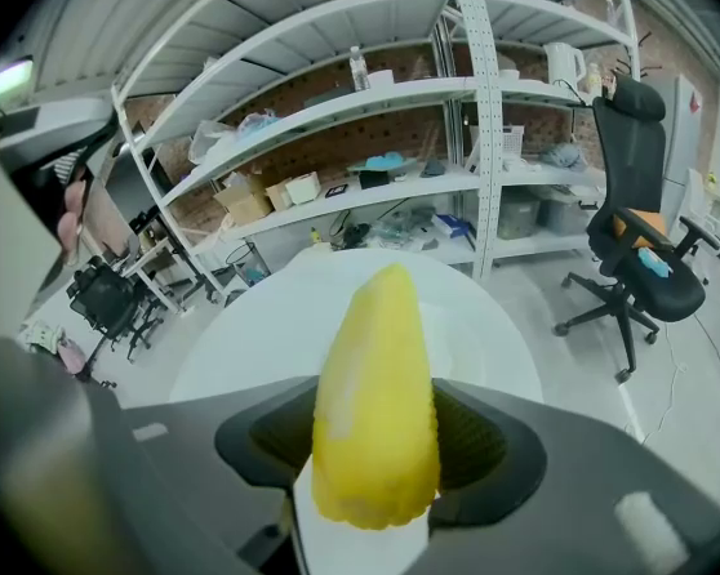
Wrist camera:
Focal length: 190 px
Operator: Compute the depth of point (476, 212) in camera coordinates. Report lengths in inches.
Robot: Around 46.7 inches.
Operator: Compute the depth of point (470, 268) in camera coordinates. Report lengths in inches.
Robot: Around 42.3 inches.
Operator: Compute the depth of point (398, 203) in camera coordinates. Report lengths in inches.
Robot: Around 51.9 inches.
